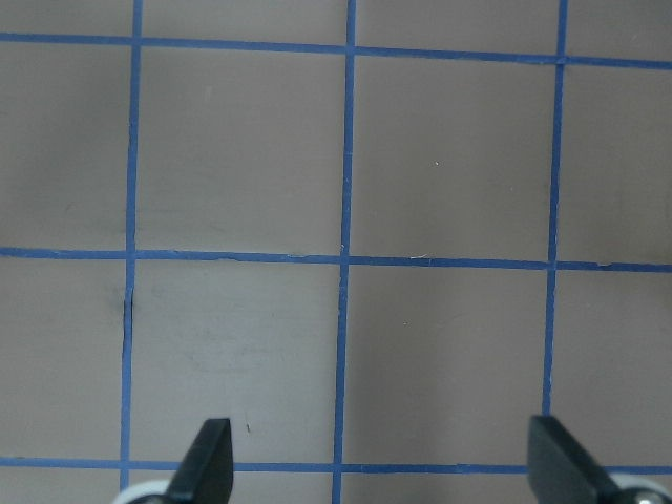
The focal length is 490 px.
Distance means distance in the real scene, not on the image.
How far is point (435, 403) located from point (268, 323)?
21.3cm

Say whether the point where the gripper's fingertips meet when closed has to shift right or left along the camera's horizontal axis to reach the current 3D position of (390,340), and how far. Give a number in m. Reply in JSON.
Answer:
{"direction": "right", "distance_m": 0.045}

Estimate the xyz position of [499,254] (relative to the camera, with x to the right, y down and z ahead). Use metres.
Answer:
(0.183, 0.004, 0.561)

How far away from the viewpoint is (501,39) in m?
0.559

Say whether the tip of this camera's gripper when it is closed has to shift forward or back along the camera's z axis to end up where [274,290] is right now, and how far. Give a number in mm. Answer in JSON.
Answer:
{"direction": "forward", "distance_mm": 392}

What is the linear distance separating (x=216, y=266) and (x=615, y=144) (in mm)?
482

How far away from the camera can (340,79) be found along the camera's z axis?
1.814 ft

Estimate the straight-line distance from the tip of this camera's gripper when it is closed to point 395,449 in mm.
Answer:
436

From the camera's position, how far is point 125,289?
546 millimetres

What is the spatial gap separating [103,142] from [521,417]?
571mm

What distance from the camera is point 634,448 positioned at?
22.37 inches

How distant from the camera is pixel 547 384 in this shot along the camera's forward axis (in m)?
0.564

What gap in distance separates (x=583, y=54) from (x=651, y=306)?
305mm

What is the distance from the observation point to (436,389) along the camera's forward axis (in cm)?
56.0

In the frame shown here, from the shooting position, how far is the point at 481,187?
56.0 cm

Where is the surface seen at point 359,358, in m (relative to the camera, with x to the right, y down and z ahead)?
(0.022, 0.123, 0.556)

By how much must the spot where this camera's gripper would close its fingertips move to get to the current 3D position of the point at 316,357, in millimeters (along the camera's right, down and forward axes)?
(-39, 63, 394)

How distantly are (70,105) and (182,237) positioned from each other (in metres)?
0.193

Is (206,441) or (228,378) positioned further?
(228,378)

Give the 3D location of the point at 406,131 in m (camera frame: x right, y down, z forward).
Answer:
(0.076, -0.137, 0.556)

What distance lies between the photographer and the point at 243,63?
0.549 m

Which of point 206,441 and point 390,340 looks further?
point 390,340

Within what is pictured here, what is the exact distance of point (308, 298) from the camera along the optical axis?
21.81 inches

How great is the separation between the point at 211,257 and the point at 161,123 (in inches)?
6.35
